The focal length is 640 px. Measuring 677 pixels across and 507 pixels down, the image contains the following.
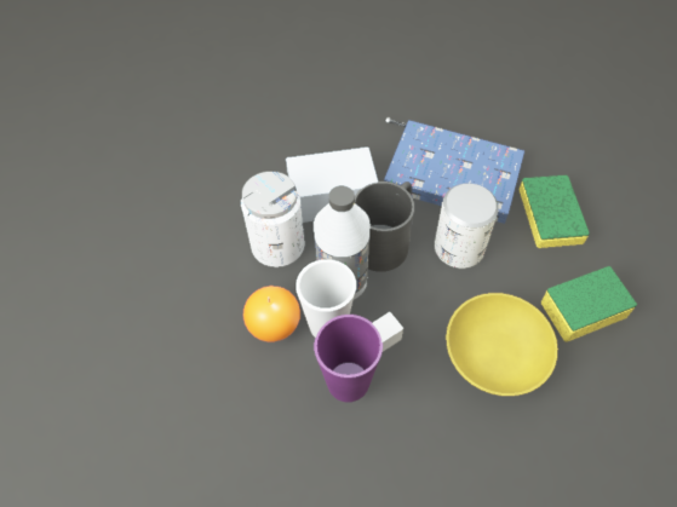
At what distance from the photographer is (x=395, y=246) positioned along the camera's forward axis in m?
0.858

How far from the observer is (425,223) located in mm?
953

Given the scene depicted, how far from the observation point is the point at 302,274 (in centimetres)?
78.1

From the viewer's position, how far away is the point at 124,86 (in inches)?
43.83

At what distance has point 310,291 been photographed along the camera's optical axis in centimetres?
82.1

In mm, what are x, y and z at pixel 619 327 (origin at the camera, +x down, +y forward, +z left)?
(102, 855, -387)

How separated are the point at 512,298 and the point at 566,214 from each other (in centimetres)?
17.8

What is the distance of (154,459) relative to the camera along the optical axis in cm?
77.5

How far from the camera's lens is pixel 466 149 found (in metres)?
0.998

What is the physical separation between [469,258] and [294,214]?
0.251 meters

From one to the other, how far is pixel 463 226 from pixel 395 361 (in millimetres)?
197

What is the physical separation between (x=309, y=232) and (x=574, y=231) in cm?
38.8

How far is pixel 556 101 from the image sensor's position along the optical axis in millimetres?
1091

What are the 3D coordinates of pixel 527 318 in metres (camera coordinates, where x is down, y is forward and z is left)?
(0.088, 0.842, -0.254)

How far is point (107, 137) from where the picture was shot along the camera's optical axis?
105.1cm

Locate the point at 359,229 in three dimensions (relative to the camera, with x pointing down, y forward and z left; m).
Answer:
(-0.029, 0.766, -0.025)

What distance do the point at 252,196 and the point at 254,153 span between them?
22.8 centimetres
